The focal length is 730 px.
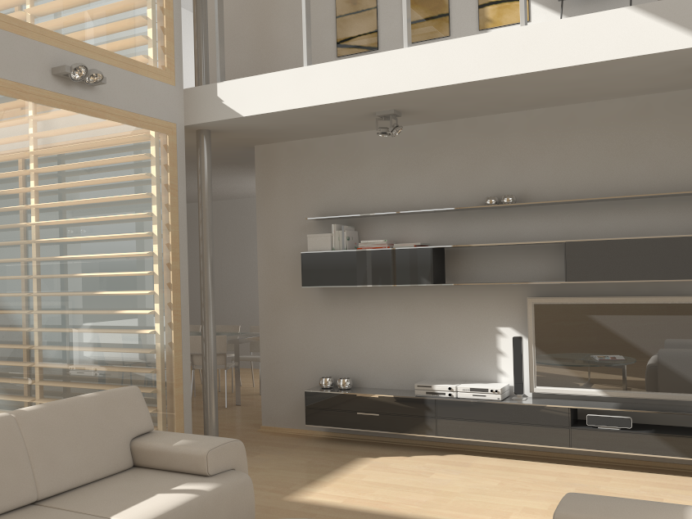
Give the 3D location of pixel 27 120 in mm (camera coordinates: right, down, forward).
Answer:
(-1996, -870, 4492)

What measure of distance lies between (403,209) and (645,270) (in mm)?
1997

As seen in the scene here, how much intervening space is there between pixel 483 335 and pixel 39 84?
3.75 meters

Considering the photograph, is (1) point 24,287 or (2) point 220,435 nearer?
(1) point 24,287

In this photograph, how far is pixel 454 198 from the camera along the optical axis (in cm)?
600

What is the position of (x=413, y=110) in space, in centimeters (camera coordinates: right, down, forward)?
(52, -114, 560)

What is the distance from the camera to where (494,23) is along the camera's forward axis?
5.86 meters

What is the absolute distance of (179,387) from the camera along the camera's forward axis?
225 inches

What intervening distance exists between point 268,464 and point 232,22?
4.16m

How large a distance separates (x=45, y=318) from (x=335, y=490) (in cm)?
221

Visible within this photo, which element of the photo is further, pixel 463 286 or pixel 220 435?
pixel 220 435

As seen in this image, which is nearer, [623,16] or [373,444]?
[623,16]

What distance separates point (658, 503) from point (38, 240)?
3.74 metres

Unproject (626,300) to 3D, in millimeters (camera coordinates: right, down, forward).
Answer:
(2023, 294, 5328)

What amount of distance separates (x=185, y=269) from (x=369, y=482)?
7.26 ft

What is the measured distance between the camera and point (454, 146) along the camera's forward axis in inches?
236

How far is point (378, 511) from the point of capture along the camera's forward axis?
4446mm

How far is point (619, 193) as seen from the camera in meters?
5.44

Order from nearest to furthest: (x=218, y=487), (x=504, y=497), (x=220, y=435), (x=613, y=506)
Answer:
1. (x=613, y=506)
2. (x=218, y=487)
3. (x=504, y=497)
4. (x=220, y=435)

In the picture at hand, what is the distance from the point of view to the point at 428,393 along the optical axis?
19.1 feet

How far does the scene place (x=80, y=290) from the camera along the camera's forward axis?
4.83 m

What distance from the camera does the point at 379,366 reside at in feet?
20.6

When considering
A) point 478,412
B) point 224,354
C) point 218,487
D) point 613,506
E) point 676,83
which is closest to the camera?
point 613,506
